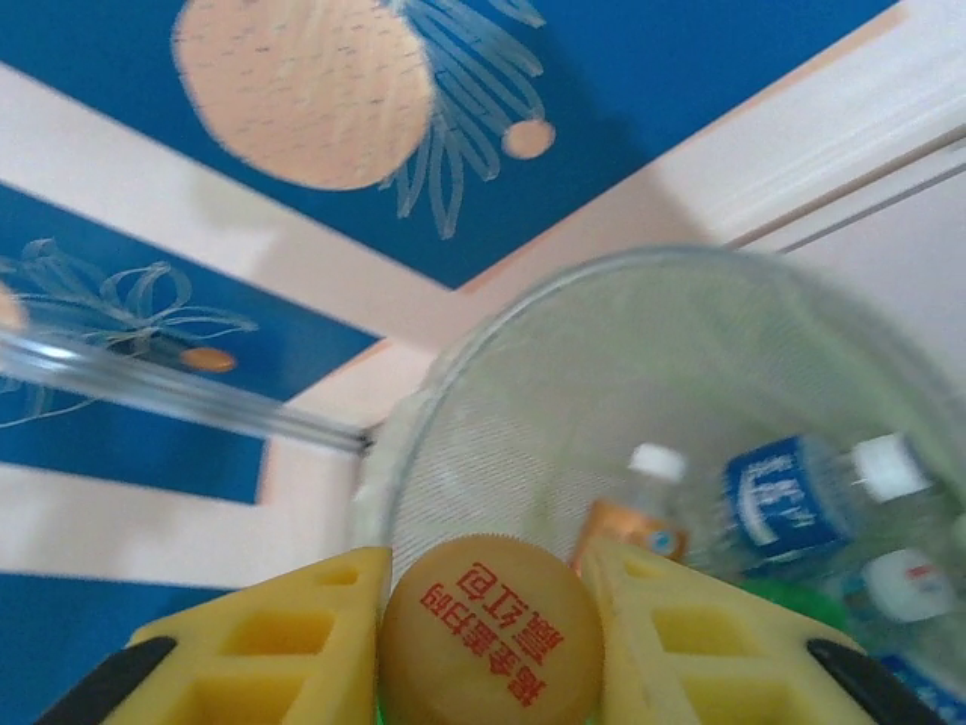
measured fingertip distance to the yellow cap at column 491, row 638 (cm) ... 2.1
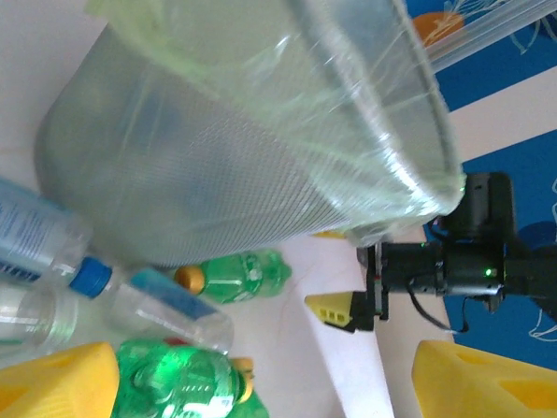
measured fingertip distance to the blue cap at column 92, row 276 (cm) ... 23.9
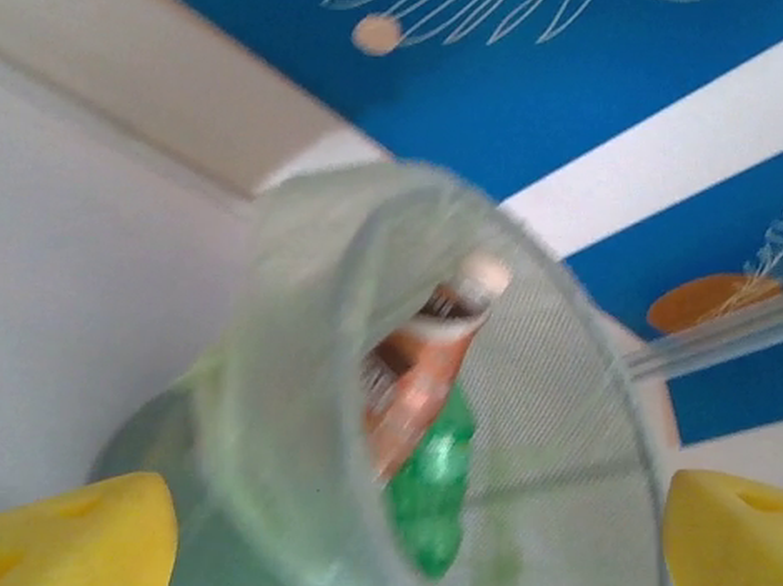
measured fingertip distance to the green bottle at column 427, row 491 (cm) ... 35.0
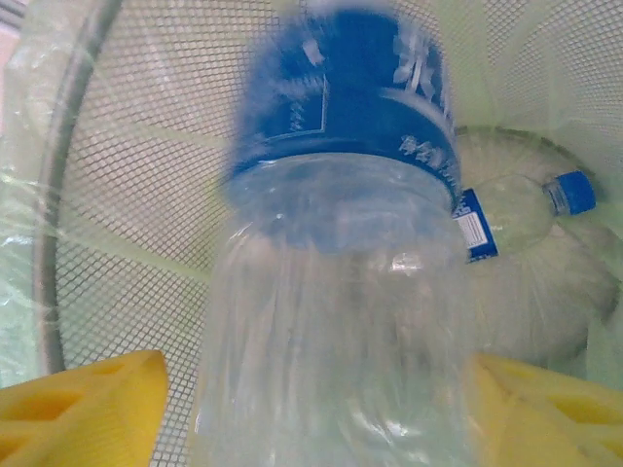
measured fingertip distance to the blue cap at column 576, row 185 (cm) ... 26.8
